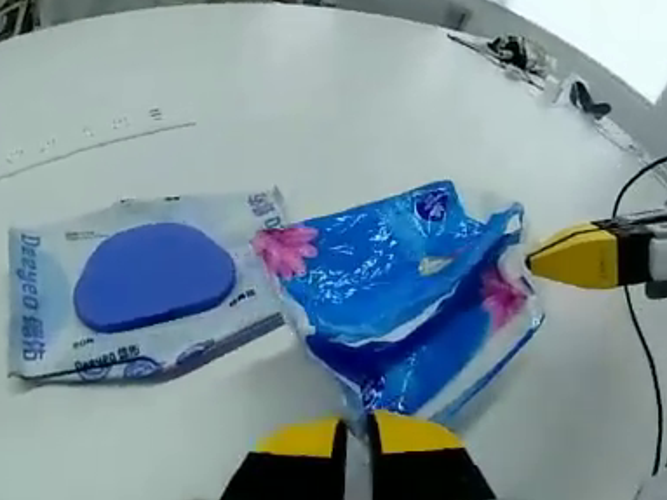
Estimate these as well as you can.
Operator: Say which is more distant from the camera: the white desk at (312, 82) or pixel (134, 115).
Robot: the white desk at (312, 82)
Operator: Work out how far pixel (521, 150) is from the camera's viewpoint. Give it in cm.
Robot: 52.4 centimeters
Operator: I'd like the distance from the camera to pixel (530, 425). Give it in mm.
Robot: 209 millimeters
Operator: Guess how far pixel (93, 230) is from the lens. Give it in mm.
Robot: 218 millimeters
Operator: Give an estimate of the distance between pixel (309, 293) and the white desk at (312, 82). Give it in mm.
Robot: 427 millimeters
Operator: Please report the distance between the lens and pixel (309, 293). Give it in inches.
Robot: 5.6 inches
